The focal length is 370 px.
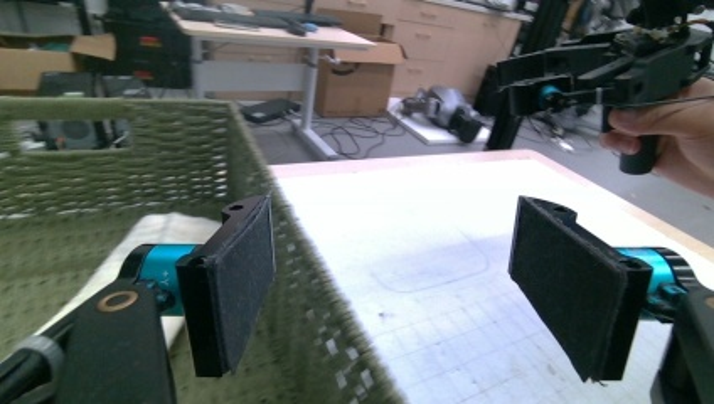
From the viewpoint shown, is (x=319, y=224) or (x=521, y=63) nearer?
(x=521, y=63)

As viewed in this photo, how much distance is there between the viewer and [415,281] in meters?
0.364

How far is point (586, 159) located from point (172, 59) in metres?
3.081

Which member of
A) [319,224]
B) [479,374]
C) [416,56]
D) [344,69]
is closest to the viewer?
[479,374]

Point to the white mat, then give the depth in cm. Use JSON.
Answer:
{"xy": [438, 244], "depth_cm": 42.3}

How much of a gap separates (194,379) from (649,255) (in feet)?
0.856

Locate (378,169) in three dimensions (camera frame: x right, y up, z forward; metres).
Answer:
(0.032, 0.051, 0.564)

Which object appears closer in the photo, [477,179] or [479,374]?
[479,374]

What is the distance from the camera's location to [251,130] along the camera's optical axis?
7.117ft

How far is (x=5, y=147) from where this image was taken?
0.300 metres

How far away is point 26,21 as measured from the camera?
226.7 cm

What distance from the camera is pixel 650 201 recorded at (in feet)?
7.636

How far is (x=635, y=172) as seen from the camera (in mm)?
306

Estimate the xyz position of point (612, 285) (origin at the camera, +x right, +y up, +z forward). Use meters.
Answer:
(0.047, -0.015, 0.067)

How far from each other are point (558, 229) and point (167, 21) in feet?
9.072

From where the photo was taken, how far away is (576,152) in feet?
9.572

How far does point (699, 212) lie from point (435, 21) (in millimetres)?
2228

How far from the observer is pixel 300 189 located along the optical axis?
18.72 inches
